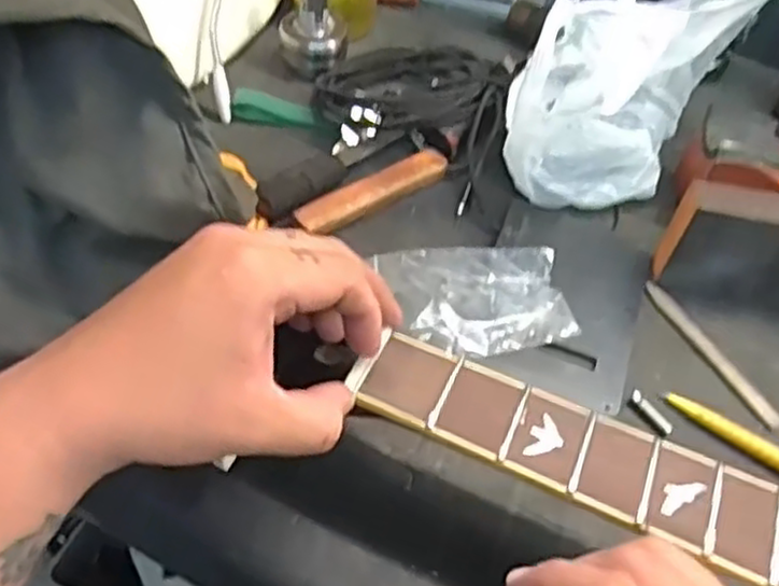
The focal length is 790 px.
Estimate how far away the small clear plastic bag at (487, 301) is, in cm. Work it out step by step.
Endpoints: (370, 260), (579, 332)
Physical size ≈ 13.0 cm
Apparent size = sqrt((579 - 370)^2 + (332 - 260)^2) = 221 px
Distance = focal length * physical size / apparent size = 790 * 13.0 / 221 = 46.5 cm
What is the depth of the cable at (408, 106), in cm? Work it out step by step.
Endpoints: (320, 76), (491, 146)
Physical size ≈ 13.4 cm
Apparent size = sqrt((491 - 320)^2 + (146 - 76)^2) = 185 px
Distance = focal length * physical size / apparent size = 790 * 13.4 / 185 = 57.2 cm
